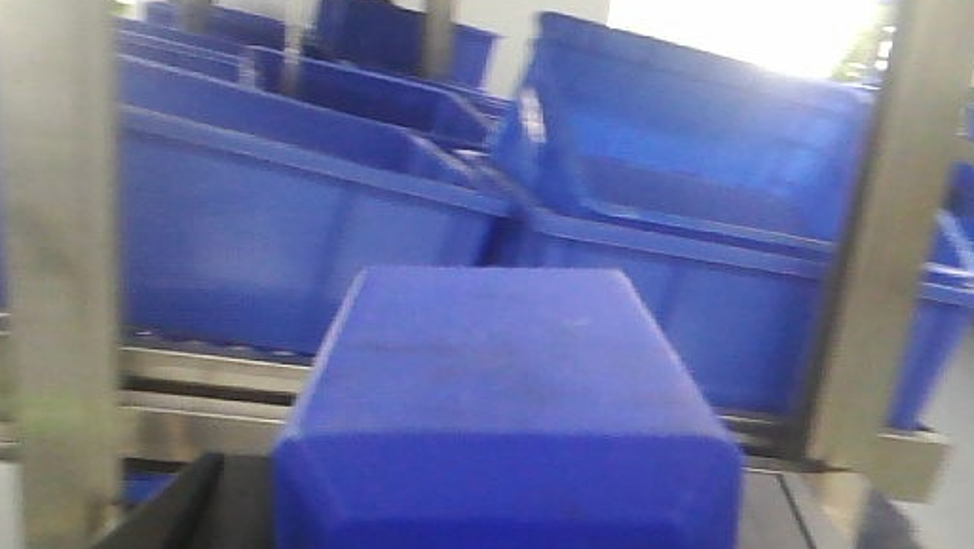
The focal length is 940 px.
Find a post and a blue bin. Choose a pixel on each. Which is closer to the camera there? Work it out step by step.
Post: at (56, 84), depth: about 53.8 cm
Blue bin: at (504, 449), depth: about 8.1 cm
Comparison: 8.1 < 53.8
Closer: blue bin
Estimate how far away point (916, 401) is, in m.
0.867
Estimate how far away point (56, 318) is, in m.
0.603
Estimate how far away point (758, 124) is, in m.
1.037
